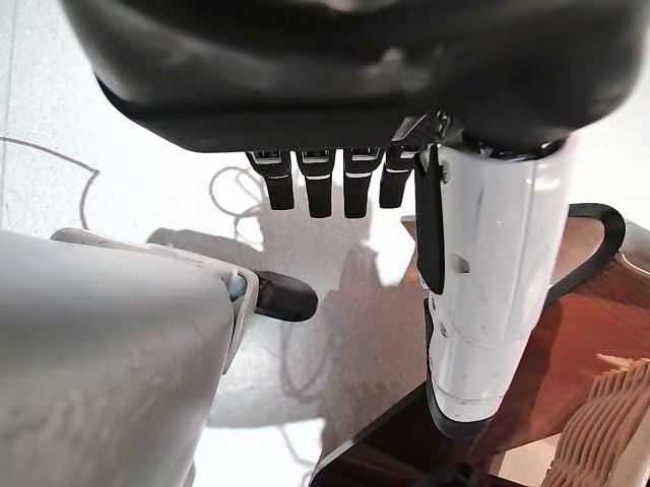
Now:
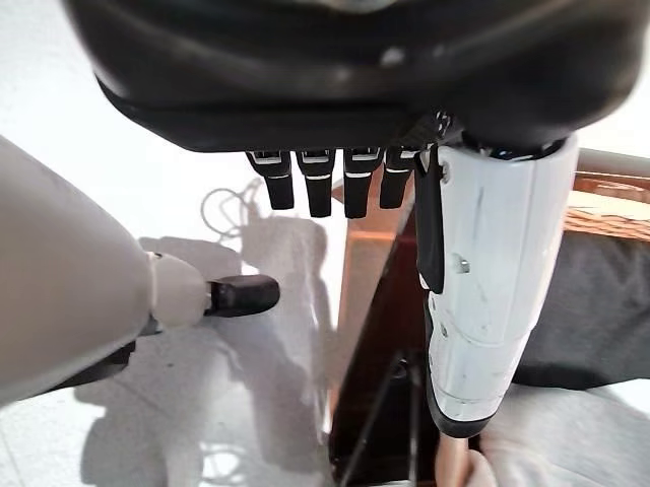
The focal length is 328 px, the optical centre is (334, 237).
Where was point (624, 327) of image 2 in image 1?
out of view
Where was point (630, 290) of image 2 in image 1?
out of view
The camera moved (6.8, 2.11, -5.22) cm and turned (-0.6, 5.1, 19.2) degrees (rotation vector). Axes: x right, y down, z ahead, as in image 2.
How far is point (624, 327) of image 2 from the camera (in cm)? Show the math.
In image 1: out of view, so can't triangulate
Depth: about 20.7 cm
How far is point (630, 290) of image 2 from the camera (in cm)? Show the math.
In image 1: out of view, so can't triangulate
Depth: about 21.2 cm
